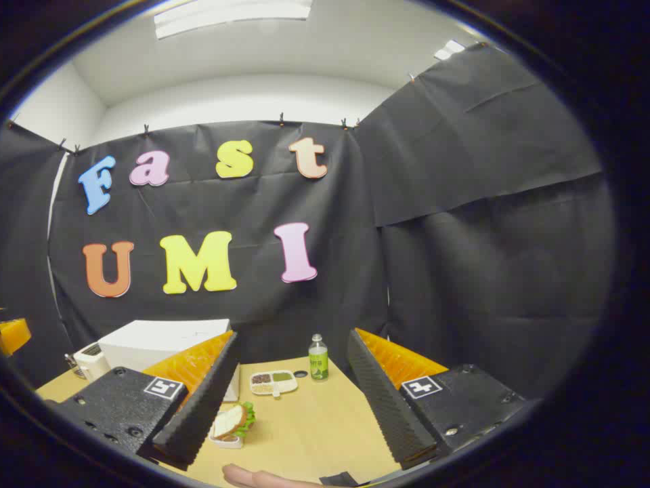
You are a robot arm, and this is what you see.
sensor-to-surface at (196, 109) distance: 89.7 cm
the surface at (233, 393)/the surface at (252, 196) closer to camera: the surface at (233, 393)
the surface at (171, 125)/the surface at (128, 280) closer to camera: the surface at (128, 280)
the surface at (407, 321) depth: 87.4 cm
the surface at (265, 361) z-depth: 84.5 cm
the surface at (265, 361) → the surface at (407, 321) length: 68.5 cm
